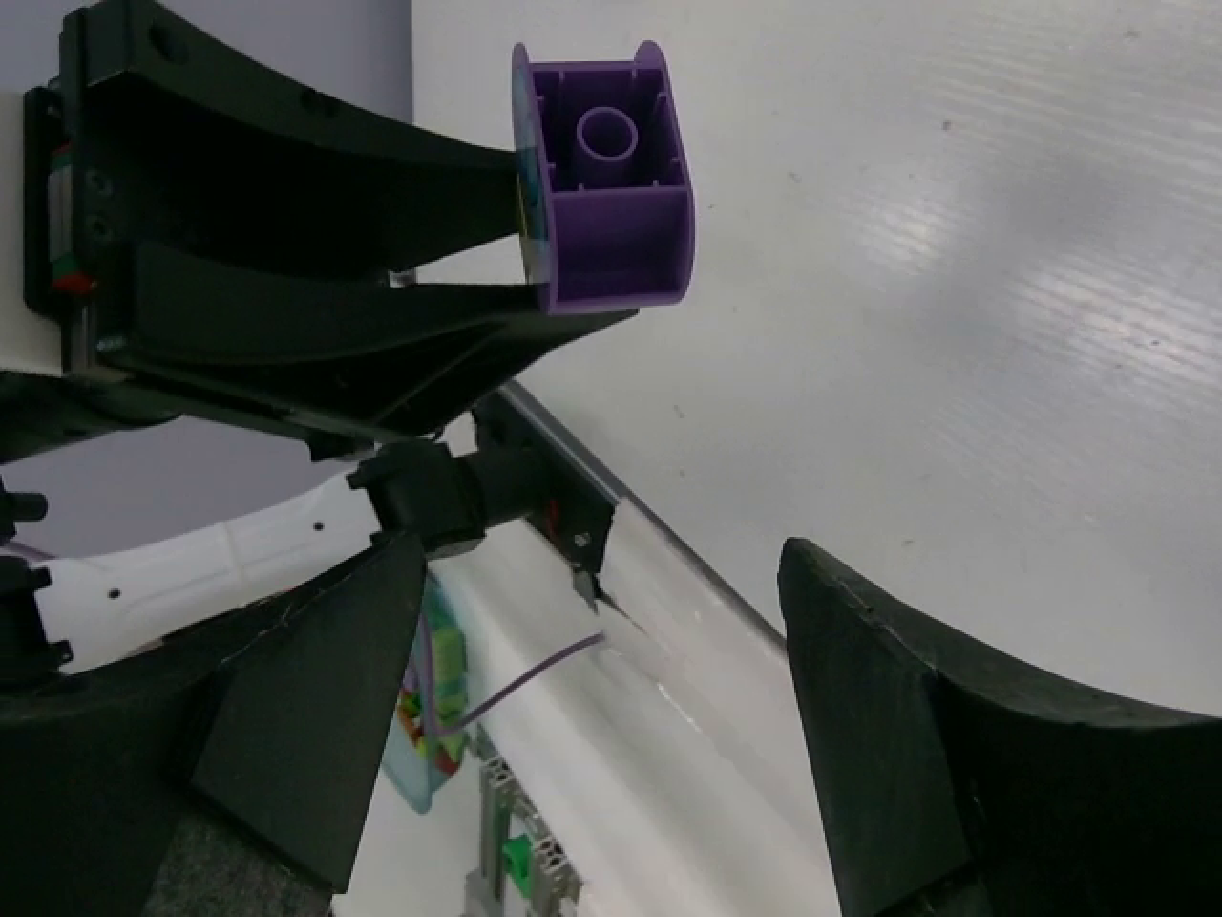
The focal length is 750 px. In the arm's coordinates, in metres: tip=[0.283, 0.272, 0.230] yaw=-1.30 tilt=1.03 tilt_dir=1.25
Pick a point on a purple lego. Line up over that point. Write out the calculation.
Purple lego: pixel (604, 186)
Going straight down, the gripper lands at: (1096, 378)
Error right in the picture ≈ -0.037 m
Error up in the picture ≈ 0.066 m
Picture right, in the arm's axes = (cos(yaw), sin(yaw)) = (cos(-1.30), sin(-1.30)) = (0.267, -0.964)
Picture up, in the arm's axes = (-sin(yaw), cos(yaw)) = (0.964, 0.267)
Move = error right · picture right + error up · picture up = -0.037 · (0.267, -0.964) + 0.066 · (0.964, 0.267) = (0.054, 0.053) m
Target = tip + move = (0.283, 0.272) + (0.054, 0.053) = (0.337, 0.325) m
Distance to move = √(0.054² + 0.053²) = 0.076 m
Lined up before moving (within 0.02 m)? 0.076 ≥ 0.02, so no
